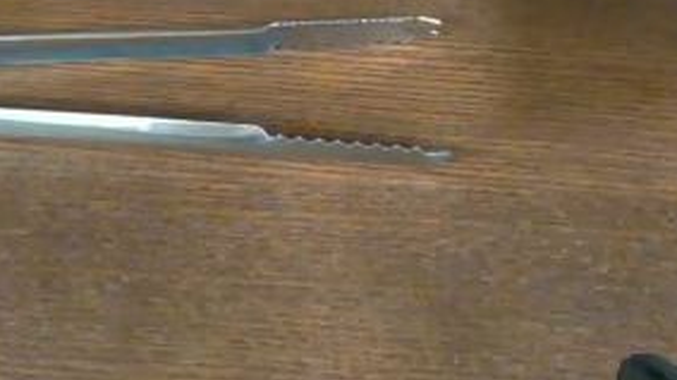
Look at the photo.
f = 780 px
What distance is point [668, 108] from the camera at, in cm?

21.9

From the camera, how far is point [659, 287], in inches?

7.9

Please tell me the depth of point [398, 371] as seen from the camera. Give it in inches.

7.6

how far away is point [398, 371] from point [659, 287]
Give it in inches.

2.6

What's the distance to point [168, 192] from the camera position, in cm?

20.9

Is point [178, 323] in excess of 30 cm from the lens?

no

